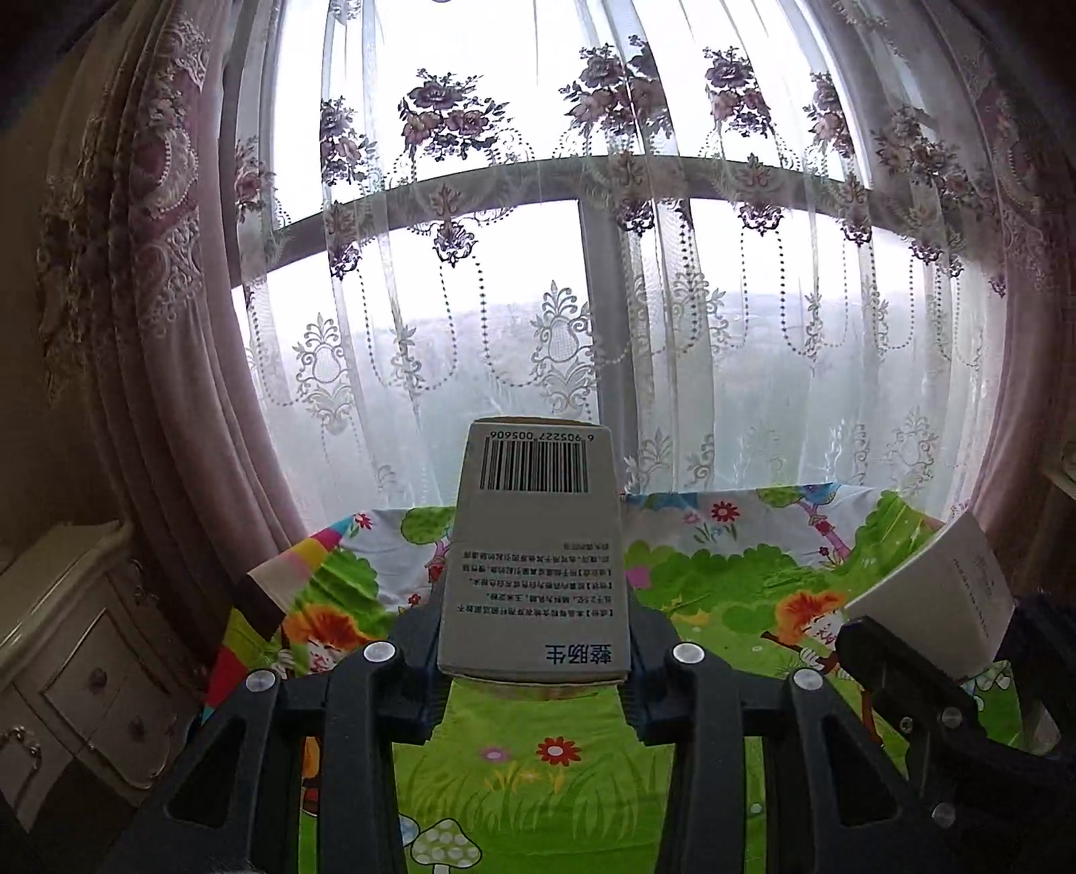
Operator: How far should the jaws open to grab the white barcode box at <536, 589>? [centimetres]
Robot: 3.9 centimeters.
